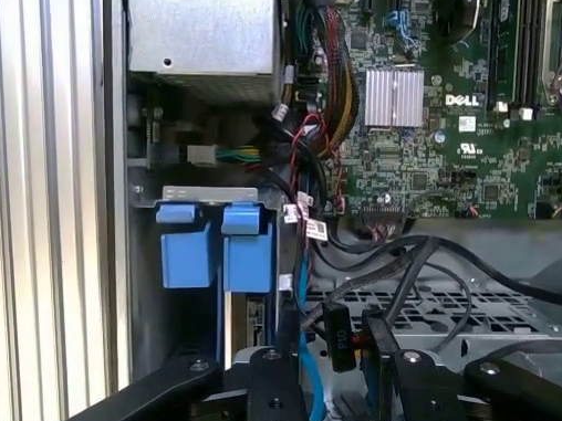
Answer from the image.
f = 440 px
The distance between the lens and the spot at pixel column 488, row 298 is 33.7 cm.
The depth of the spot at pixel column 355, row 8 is 32.1 cm.
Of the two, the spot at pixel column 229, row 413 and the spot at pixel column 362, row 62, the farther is the spot at pixel column 362, row 62.
